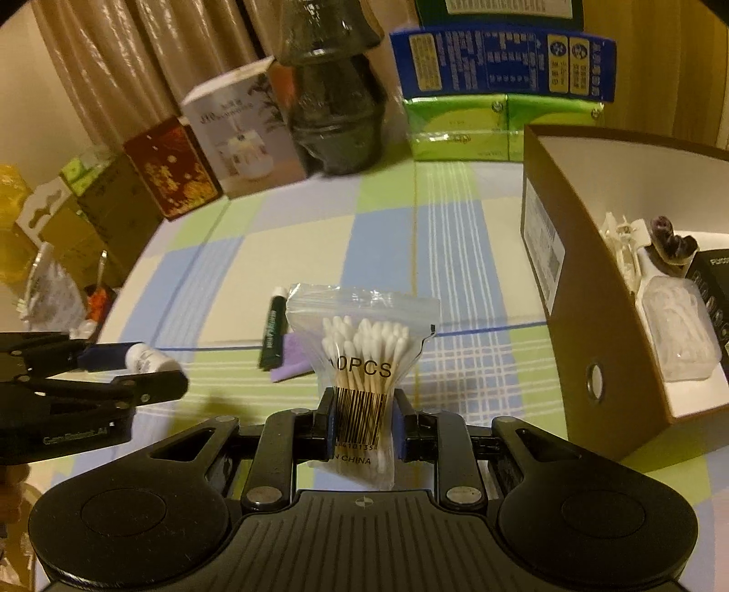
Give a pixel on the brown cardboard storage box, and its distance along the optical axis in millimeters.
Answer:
(569, 282), 176 millimeters

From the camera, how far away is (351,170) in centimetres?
42.3

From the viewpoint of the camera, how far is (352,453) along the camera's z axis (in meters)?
0.122

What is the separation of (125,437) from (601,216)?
1.326ft

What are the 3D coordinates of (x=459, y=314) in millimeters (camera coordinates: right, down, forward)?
(76, -1, 260)

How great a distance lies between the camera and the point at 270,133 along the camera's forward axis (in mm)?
388

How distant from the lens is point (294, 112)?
0.370 meters

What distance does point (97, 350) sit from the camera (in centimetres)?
18.5

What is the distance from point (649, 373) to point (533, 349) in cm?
13.9

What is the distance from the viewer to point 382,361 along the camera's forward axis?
131 mm

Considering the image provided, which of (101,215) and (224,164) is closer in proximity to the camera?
(224,164)

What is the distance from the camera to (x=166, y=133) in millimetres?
367

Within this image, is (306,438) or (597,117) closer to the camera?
(306,438)

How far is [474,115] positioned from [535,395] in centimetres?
31.8

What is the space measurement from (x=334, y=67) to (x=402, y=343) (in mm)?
352

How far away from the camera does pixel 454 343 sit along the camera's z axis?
24.7 cm

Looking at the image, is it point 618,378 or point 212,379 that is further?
point 212,379

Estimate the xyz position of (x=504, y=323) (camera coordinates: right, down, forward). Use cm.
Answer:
(10.8, 0.6, 24.6)
